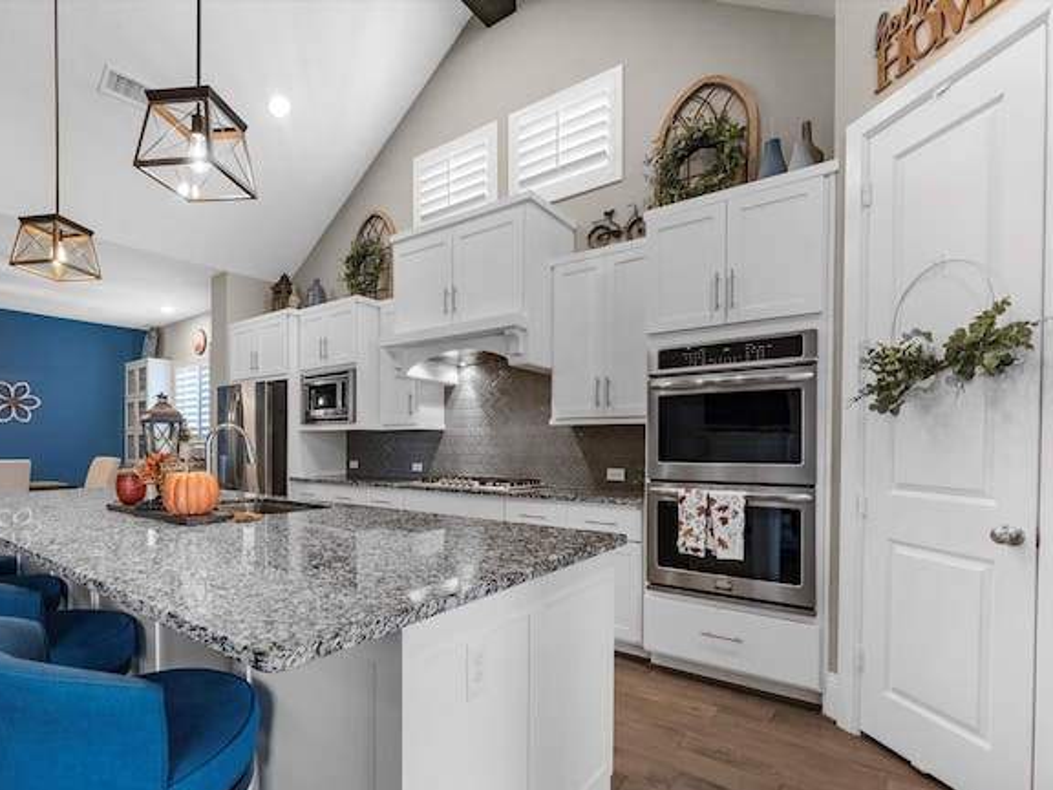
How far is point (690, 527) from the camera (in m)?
2.826
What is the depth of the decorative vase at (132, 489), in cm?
235.7
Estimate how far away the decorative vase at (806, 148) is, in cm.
274.4
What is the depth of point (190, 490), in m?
2.068
